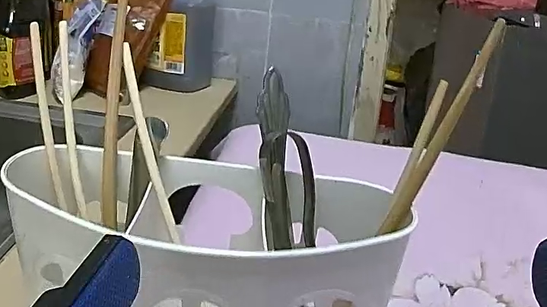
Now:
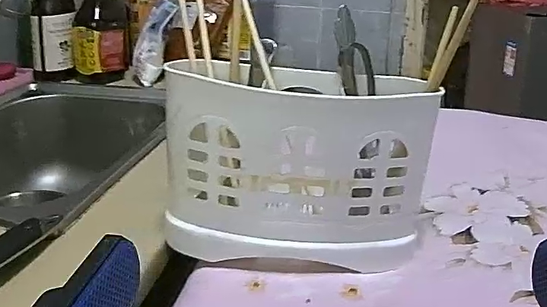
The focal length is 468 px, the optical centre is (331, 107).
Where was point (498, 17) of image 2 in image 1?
[467, 21]
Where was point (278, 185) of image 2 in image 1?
out of view
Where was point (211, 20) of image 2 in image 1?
[140, 28]
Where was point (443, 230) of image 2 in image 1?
out of view
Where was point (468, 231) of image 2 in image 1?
out of view
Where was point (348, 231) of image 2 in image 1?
out of view
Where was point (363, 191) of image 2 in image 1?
out of view
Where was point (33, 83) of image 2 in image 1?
out of view
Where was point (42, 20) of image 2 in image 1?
out of view
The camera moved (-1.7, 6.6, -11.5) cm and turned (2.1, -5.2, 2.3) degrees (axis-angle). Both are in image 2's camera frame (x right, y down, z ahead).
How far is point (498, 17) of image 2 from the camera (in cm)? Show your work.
Same point in image 1: (467, 21)
Lens distortion: too large to triangulate
Depth: about 141.4 cm
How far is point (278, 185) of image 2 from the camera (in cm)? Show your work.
Same point in image 1: out of view, so can't triangulate
Depth: about 29.1 cm
